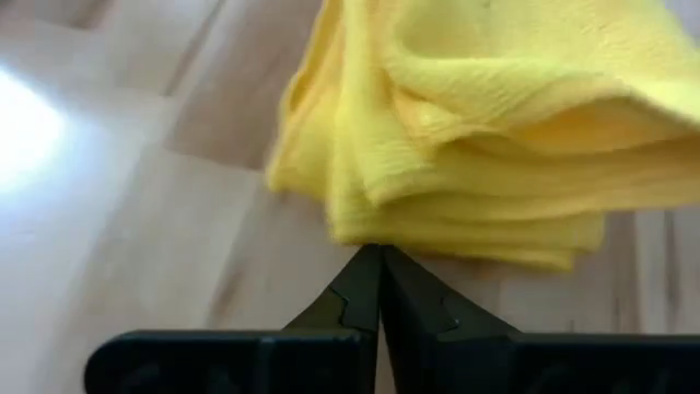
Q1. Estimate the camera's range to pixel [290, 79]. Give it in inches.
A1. Approx. 5.6 inches.

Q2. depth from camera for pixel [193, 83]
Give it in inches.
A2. Approx. 5.5 inches.

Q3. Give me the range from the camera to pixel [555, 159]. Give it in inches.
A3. Approx. 3.7 inches.

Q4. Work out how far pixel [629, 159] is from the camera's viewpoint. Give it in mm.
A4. Approx. 95 millimetres.

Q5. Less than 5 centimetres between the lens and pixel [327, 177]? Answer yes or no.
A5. No.

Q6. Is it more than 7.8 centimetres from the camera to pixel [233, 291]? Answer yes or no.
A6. Yes.

